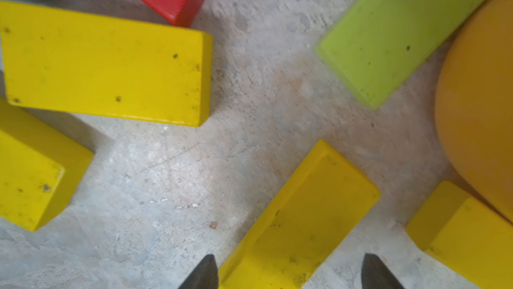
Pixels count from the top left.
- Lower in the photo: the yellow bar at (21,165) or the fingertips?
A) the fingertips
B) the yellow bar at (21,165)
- A) the fingertips
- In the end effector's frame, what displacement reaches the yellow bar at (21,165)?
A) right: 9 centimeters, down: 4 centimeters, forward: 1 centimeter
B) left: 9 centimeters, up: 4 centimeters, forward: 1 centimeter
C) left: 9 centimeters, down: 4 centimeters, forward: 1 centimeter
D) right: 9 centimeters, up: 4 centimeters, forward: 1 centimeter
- B) left: 9 centimeters, up: 4 centimeters, forward: 1 centimeter
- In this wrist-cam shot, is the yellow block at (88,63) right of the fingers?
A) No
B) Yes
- A) No
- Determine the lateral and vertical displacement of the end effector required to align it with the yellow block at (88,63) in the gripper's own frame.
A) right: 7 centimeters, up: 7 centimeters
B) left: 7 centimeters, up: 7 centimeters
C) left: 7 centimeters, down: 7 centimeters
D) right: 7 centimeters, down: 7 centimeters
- B) left: 7 centimeters, up: 7 centimeters
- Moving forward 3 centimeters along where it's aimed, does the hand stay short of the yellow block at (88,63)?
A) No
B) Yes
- A) No
